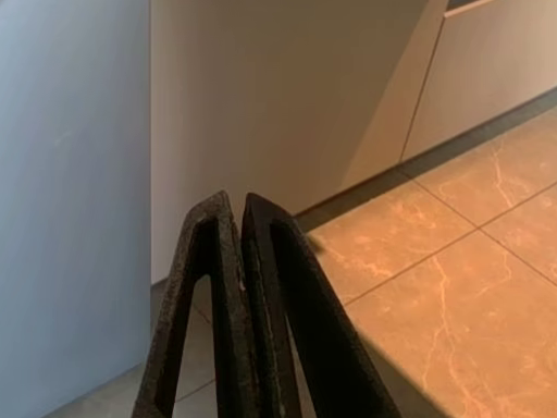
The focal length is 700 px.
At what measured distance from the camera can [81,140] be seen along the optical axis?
73.7 cm

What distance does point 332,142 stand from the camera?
46.93 inches

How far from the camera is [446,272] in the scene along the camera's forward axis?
130.6 centimetres

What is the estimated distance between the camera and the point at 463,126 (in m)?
1.452

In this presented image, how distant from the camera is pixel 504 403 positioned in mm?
1125

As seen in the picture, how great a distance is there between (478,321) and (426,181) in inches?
14.00

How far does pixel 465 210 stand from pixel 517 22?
1.167 ft

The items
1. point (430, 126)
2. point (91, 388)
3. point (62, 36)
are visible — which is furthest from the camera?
point (430, 126)

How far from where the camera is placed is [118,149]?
780 millimetres

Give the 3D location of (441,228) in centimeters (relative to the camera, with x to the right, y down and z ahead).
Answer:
(30.2, 3.7, 138.8)

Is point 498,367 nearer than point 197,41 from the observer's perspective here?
No

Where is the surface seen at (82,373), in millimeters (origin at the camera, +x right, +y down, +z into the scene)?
(-287, 240, 986)

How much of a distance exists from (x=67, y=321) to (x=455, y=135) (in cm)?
88.3

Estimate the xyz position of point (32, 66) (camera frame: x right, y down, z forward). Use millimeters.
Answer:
(-235, -136, 646)

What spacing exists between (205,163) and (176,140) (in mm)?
80

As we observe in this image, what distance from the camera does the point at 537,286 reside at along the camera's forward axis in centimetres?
130.4

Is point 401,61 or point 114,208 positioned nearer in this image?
point 114,208

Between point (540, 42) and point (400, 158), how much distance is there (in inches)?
14.38

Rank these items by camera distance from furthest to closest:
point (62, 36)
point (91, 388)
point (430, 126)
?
point (430, 126), point (91, 388), point (62, 36)

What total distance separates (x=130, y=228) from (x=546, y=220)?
89.0 cm

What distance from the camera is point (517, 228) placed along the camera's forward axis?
140.4 centimetres

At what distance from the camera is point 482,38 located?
1.306 m

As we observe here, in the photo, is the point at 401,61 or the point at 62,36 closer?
the point at 62,36
